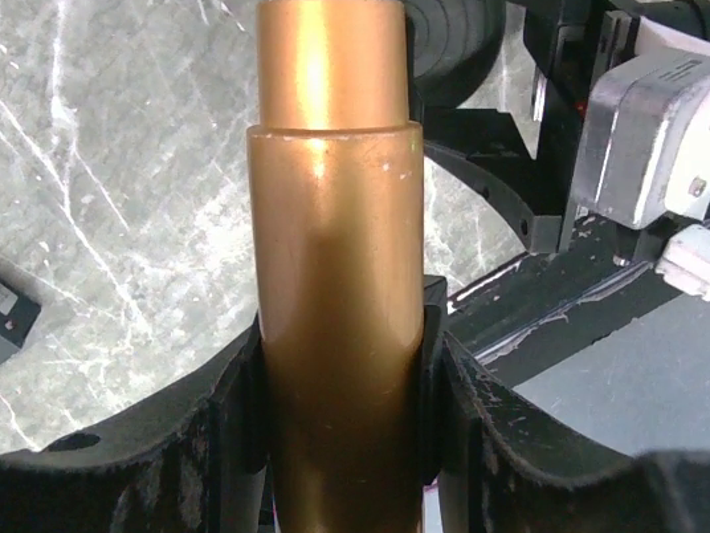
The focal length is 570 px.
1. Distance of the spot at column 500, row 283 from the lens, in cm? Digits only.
43.1
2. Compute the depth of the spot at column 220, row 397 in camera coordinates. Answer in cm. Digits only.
9.6
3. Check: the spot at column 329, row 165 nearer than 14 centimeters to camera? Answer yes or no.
Yes.
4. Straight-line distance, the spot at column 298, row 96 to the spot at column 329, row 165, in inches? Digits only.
0.5
